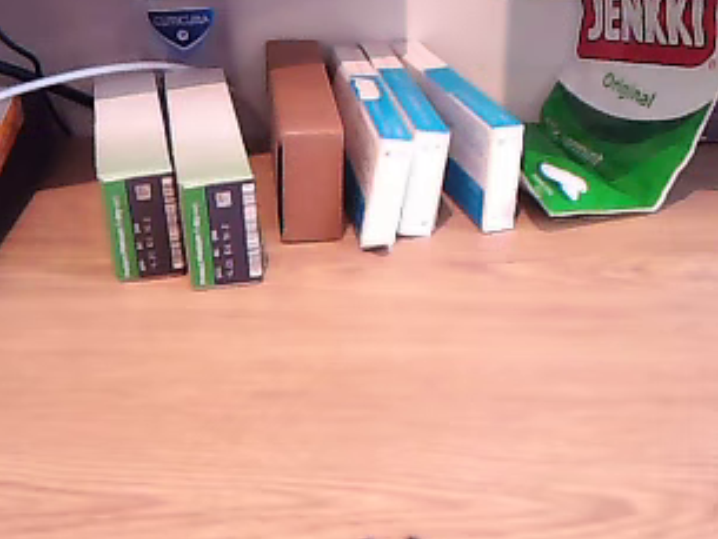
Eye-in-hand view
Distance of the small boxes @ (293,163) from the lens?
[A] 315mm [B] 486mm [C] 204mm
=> B
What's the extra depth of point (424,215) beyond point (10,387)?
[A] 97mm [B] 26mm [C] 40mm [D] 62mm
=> A
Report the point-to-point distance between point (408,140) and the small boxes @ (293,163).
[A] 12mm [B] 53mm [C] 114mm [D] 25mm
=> B
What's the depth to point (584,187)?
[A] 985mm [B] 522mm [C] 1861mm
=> B
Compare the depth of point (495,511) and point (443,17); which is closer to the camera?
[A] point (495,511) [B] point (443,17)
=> A
